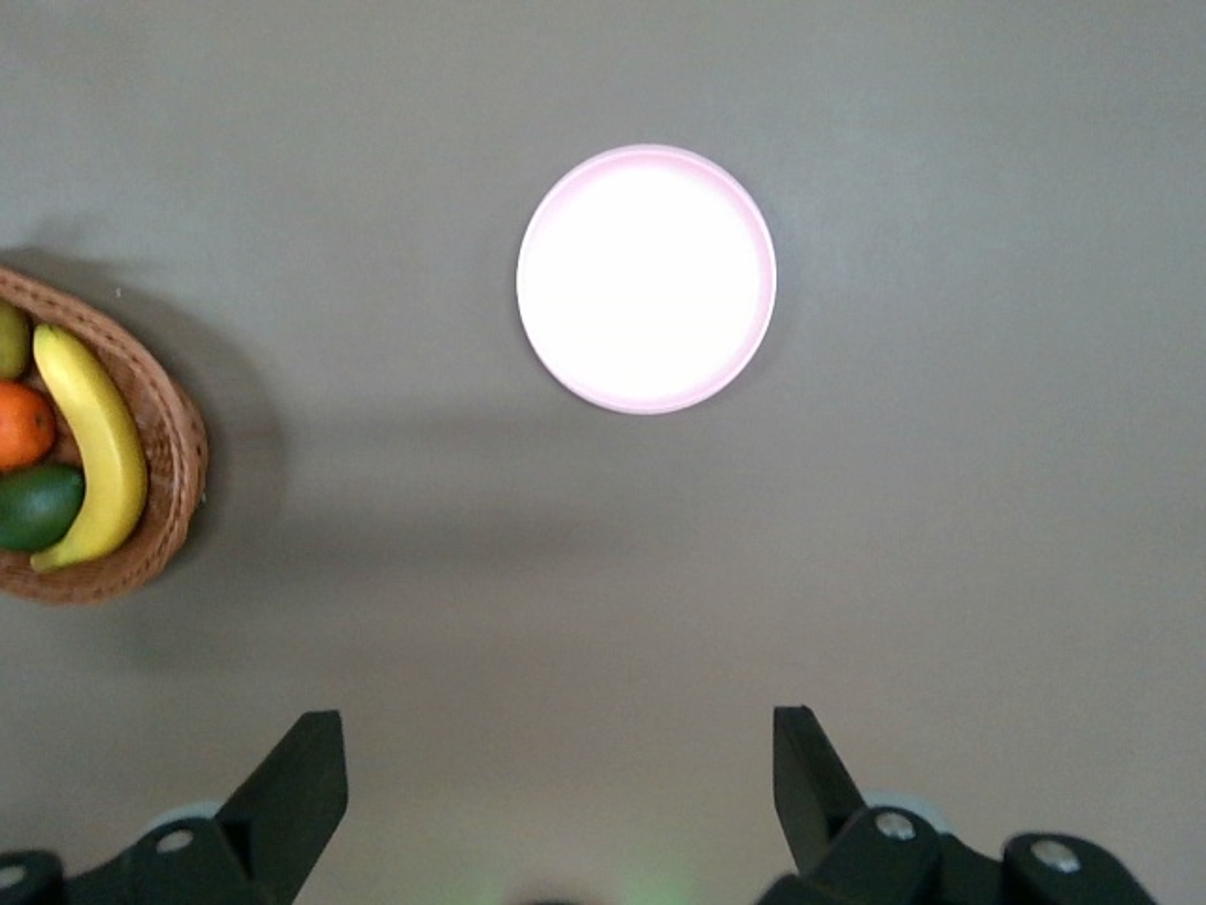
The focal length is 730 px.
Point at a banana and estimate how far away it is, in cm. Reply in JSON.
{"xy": [98, 415], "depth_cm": 56.3}
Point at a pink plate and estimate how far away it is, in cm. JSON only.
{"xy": [647, 255], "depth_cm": 56.4}
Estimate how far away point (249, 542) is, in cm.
62.9
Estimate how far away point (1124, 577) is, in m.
0.61
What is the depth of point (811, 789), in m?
0.12
